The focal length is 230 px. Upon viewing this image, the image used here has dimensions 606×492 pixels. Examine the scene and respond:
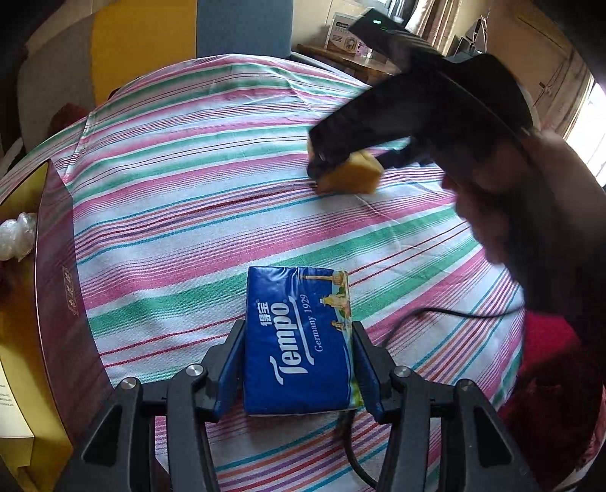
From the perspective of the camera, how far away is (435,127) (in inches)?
3.45

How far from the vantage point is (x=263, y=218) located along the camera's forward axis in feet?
0.55

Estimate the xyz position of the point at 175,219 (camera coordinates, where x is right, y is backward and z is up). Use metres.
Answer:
(-0.089, -0.151, 0.032)

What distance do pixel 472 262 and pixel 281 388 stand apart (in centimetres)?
21.6

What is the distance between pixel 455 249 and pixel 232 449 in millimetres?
241

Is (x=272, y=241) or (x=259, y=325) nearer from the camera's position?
(x=259, y=325)

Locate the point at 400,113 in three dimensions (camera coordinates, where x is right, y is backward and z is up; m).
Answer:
(0.049, -0.086, 0.072)

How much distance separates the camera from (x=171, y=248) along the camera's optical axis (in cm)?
13.9

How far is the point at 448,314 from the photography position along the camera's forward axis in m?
0.15

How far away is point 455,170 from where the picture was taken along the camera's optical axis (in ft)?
0.31

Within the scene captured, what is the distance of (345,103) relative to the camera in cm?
10.7

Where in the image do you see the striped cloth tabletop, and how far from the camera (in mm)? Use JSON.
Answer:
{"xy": [189, 182], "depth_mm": 174}

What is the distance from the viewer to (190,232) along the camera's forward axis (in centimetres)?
14.8

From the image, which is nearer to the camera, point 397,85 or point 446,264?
point 397,85

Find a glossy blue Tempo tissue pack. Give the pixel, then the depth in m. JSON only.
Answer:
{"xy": [299, 341], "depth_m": 0.096}

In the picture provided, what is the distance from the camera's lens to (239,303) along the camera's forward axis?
0.13 m

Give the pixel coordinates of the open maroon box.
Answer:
[57, 273]

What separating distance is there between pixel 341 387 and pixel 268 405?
0.100ft

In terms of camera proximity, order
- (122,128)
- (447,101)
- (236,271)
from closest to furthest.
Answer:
1. (447,101)
2. (236,271)
3. (122,128)

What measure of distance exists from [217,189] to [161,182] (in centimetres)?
5.4
